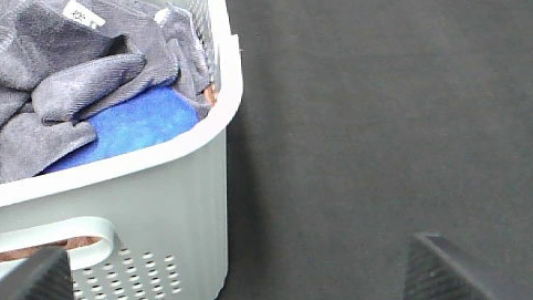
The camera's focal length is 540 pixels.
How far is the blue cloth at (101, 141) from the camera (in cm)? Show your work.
True size: about 10.8 cm
Edge pixels: (53, 164), (187, 102)
Apparent size = sqrt((187 - 53)^2 + (164 - 102)^2) = 148 px
Depth = focal length * true size / apparent size = 540 * 10.8 / 148 = 39.4 cm
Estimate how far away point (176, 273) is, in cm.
31.0
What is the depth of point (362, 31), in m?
0.57
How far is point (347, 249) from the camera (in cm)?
40.1
